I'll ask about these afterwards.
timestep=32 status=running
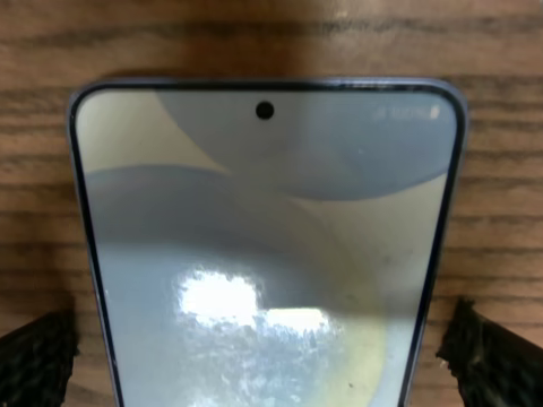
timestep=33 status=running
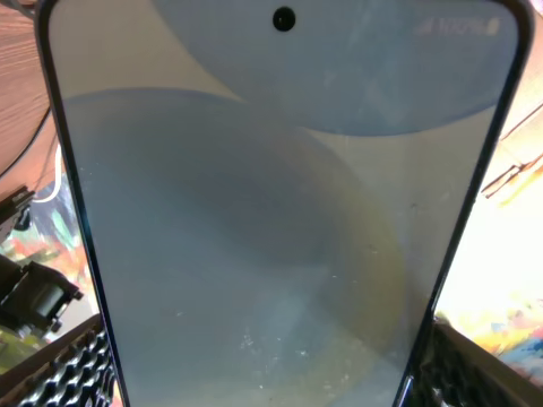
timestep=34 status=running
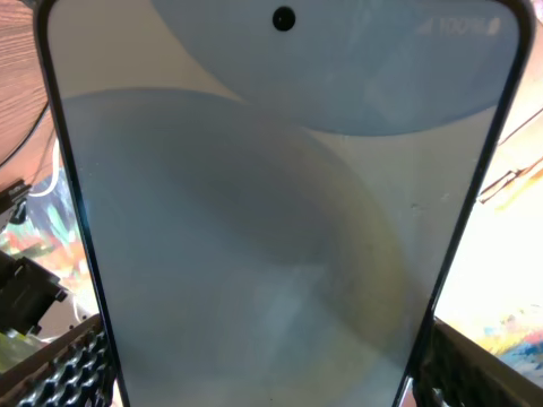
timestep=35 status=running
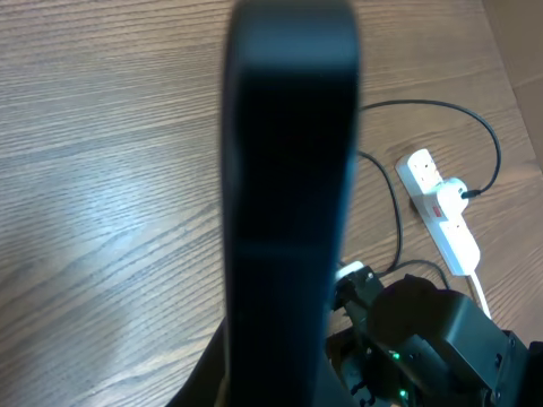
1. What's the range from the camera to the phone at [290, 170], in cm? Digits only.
4.4
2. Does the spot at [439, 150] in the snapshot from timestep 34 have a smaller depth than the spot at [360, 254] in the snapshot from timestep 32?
yep
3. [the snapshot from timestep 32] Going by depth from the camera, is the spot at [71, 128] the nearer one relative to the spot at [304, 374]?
yep
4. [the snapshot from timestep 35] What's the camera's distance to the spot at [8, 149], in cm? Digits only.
30.0
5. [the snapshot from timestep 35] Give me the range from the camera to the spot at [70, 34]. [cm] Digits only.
34.4
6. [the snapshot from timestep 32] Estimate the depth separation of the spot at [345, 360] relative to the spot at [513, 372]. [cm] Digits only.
2.4
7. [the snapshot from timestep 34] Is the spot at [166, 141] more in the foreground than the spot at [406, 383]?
yep
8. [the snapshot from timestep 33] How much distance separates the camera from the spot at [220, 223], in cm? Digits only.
7.4
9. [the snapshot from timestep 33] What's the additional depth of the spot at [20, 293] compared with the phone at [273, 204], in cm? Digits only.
35.3
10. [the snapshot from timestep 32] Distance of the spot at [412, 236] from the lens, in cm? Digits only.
8.8
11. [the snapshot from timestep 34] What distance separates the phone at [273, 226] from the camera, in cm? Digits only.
7.4
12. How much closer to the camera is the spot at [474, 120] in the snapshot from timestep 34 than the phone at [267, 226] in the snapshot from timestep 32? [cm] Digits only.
2.0
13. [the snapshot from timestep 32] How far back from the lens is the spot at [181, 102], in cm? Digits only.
7.4
